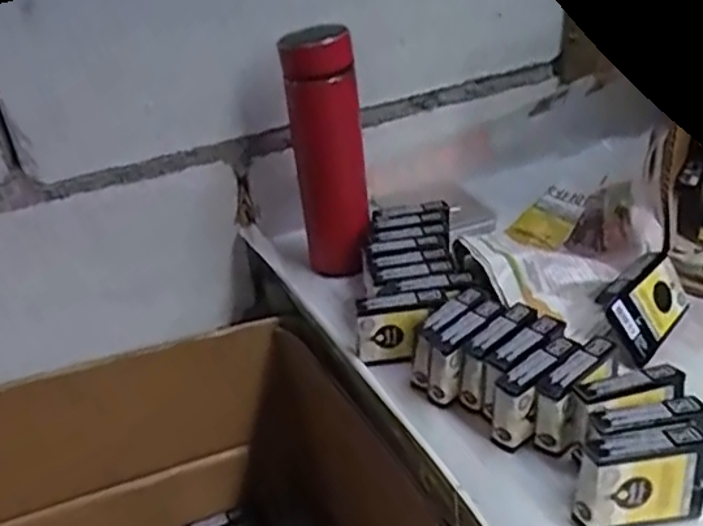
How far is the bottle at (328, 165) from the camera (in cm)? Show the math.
Endpoints: (313, 25), (350, 275)
Real span ≈ 22.8 cm
Span in pixels = √((350 - 313)² + (275 - 25)²) = 253 px
Focal length ≈ 730 px
Distance from the camera = focal length × real span / span in pixels = 730 × 22.8 / 253 = 65.8 cm
